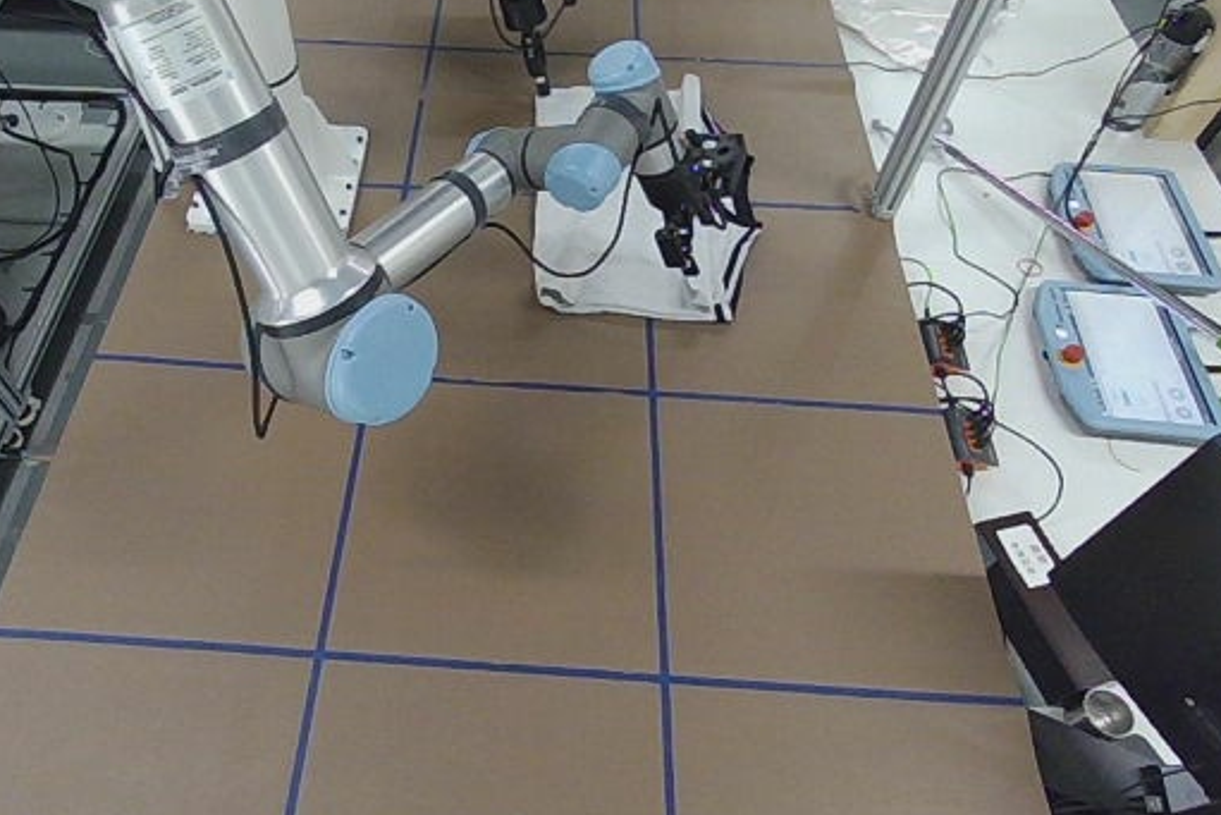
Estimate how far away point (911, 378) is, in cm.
125.8
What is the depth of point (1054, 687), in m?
1.077
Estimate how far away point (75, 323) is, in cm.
240.1
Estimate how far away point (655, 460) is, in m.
1.180
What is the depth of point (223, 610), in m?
1.055
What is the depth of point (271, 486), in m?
1.150
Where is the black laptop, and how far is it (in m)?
(1131, 648), 0.929 m
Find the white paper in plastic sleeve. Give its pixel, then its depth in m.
(897, 3), 1.977 m
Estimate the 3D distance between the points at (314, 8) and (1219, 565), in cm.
170.7
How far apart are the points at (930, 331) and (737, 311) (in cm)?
32.9
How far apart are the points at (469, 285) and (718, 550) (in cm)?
54.4
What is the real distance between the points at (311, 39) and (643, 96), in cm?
96.9
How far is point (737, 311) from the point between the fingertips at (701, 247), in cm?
14.4
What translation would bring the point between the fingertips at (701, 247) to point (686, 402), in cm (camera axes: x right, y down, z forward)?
-1.9, 21.6, 0.4
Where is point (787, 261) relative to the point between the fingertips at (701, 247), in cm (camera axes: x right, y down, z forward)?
17.6, -0.8, 16.7
